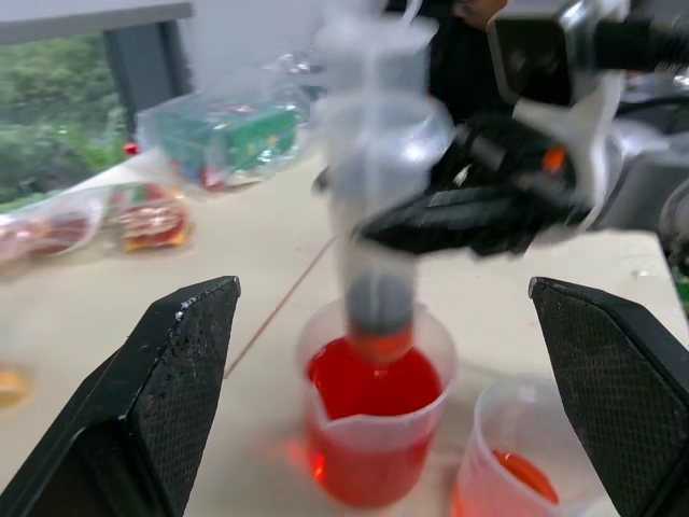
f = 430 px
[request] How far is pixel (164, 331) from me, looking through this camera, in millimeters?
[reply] Depth: 69 millimeters.
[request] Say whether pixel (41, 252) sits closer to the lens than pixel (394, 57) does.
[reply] no
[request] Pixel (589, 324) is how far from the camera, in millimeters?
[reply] 80 millimeters, roughly.
